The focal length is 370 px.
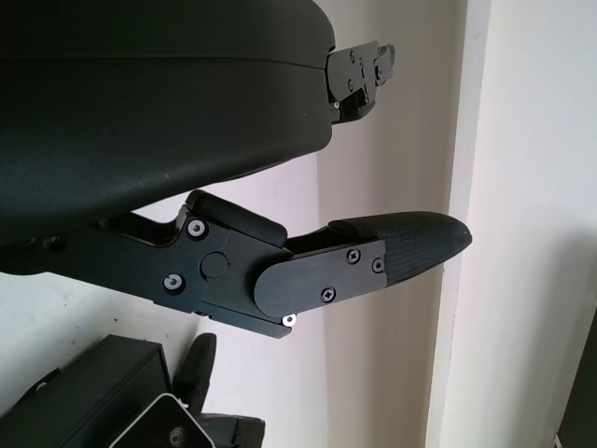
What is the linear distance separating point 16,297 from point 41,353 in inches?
0.98

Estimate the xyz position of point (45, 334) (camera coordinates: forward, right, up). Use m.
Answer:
(0.138, -0.096, -0.043)

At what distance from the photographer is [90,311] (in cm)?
15.6

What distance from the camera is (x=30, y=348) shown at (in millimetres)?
133

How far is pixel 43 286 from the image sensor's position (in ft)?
0.447

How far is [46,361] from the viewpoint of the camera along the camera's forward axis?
13.9 centimetres

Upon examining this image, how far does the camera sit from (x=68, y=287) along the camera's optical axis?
0.146 m

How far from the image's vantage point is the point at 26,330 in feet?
0.431

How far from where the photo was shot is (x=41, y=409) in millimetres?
124

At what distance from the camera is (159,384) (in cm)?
15.5

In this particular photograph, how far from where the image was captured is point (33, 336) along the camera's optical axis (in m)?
0.134

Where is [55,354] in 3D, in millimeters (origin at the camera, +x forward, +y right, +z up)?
(142, -95, -52)

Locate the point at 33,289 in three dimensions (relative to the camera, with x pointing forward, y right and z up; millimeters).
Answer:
(133, -97, -25)
